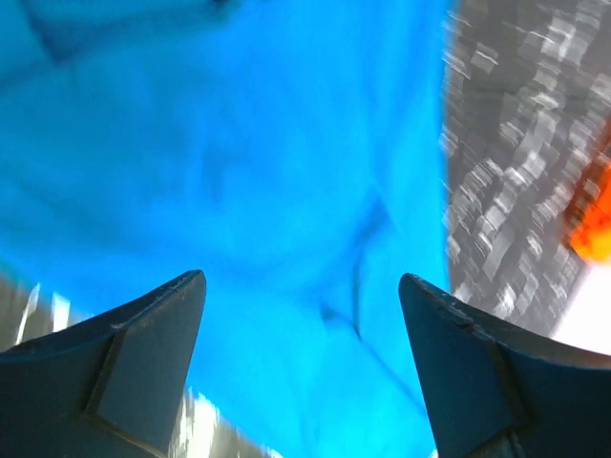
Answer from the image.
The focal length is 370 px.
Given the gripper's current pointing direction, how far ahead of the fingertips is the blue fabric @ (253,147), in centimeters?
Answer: Only counting the approach direction, the blue fabric @ (253,147) is forward of the fingertip plane by 8.5 cm.
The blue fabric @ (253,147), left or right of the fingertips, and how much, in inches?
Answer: Centering the tool tip on the blue fabric @ (253,147) calls for a sideways translation of 1.1 in left.
